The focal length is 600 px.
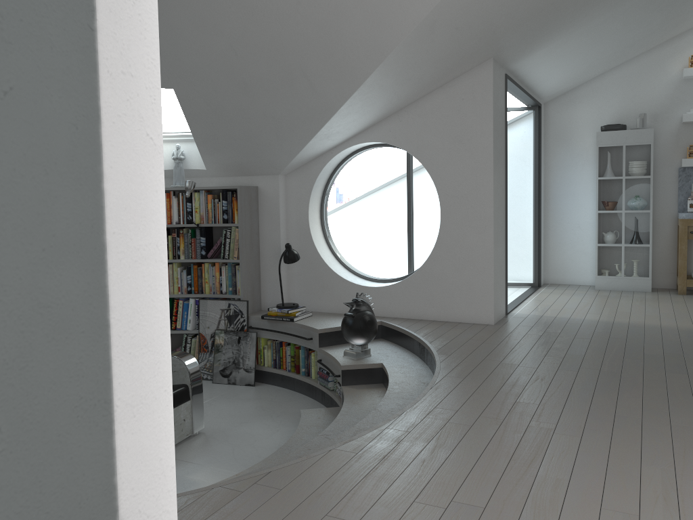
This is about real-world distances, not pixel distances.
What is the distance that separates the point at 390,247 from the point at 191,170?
20148 millimetres

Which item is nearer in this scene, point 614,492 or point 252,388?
point 614,492

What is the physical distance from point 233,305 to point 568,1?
13.8ft

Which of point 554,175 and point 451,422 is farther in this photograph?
point 554,175

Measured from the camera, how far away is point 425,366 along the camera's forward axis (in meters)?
4.86

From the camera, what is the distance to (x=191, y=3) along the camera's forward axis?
14.6 ft

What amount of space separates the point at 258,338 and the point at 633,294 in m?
4.49

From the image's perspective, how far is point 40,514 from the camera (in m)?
1.01

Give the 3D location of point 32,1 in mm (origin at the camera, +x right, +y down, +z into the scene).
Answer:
(-517, -395, 987)

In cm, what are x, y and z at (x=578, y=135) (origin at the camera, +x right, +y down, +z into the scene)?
(309, -141, 796)

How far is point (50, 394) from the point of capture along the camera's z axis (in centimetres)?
103

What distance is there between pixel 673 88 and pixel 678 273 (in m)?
2.30

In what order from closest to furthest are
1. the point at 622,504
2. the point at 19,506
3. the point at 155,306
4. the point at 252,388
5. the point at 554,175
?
the point at 19,506
the point at 155,306
the point at 622,504
the point at 252,388
the point at 554,175

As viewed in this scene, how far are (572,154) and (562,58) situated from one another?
77.1 inches

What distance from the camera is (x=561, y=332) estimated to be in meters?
5.22

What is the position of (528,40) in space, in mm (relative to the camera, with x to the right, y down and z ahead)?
(1627, -1805, 5371)

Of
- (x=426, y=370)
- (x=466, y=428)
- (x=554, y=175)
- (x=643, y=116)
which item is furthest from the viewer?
(x=554, y=175)

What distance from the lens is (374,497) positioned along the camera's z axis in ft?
7.77

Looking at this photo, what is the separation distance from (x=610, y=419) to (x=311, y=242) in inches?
151

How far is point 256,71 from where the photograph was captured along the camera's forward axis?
498cm

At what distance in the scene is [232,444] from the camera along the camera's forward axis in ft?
15.3

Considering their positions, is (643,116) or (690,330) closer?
(690,330)

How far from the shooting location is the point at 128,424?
1181mm
